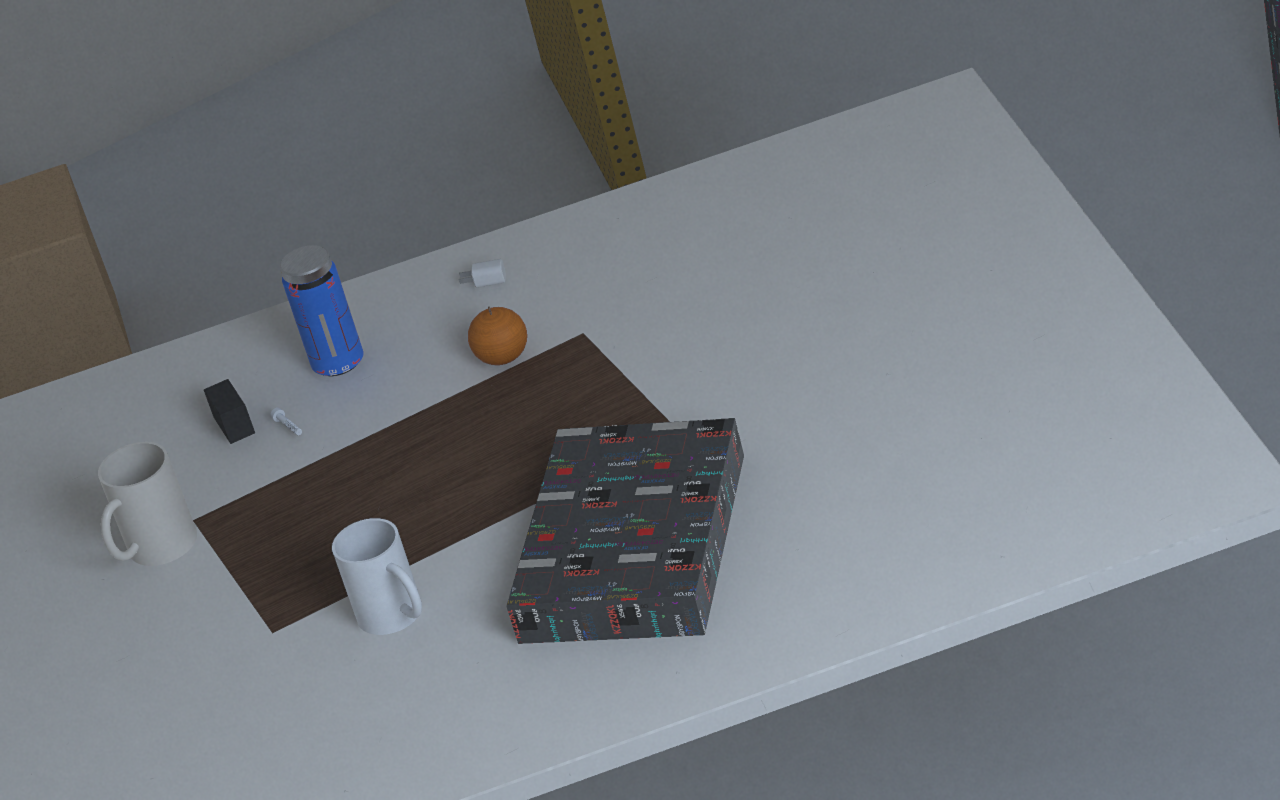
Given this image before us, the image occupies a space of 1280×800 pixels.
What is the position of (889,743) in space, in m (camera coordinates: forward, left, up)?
(4.391, -0.331, -0.455)

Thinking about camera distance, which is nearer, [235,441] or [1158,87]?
[235,441]

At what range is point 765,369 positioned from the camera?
363.9cm

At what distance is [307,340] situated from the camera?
3.775m

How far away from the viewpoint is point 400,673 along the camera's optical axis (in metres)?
3.363

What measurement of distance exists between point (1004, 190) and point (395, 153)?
86.73 inches

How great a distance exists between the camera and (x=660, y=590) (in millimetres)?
3296

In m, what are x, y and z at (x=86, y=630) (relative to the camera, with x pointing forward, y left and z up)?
(3.528, 0.589, -0.245)

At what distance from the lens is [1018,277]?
3674mm

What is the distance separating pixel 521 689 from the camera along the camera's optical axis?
130.08 inches

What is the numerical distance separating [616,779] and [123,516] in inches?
43.39

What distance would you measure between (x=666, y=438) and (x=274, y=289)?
2.193m

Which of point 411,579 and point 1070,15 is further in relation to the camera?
point 1070,15

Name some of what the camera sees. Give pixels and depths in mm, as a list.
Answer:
- jar (321, 311): 3743 mm

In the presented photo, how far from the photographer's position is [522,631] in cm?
334.7

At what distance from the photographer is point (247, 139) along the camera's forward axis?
5.983 m

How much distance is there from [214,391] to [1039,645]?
1.299 m

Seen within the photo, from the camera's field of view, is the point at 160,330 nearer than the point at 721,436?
No
